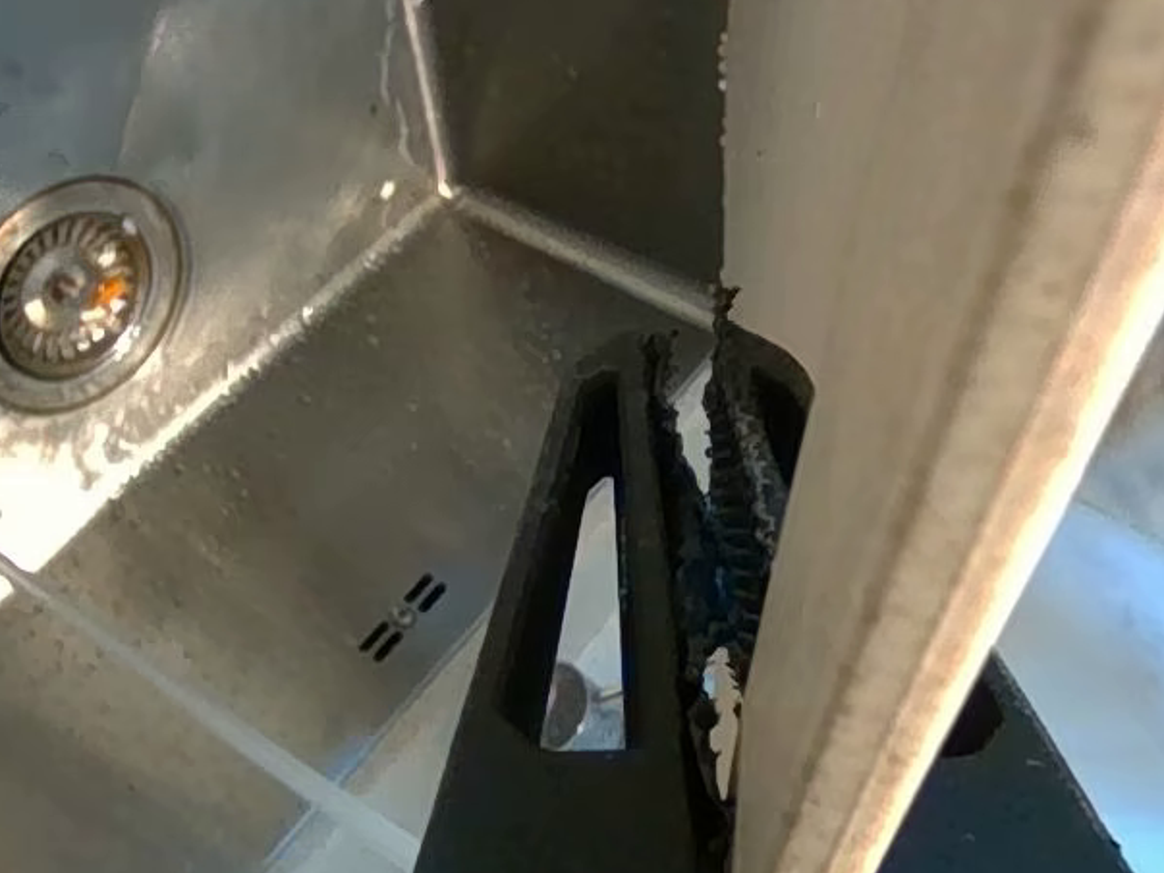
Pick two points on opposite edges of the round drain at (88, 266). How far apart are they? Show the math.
True size ≈ 11.4 cm
Endpoints: (0, 399), (139, 190)
Size in the image = √((139 - 0)² + (399 - 190)²) = 251 px
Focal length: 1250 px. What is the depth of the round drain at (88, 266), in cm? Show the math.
Distance = focal length × true size / size in the image = 1250 × 11.4 / 251 = 56.8 cm
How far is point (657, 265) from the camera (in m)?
0.70
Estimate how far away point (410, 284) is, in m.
0.72
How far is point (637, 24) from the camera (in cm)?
59.4
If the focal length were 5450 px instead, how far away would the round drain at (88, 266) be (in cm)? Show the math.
Distance = focal length × true size / size in the image = 5450 × 11.4 / 251 = 247.5 cm
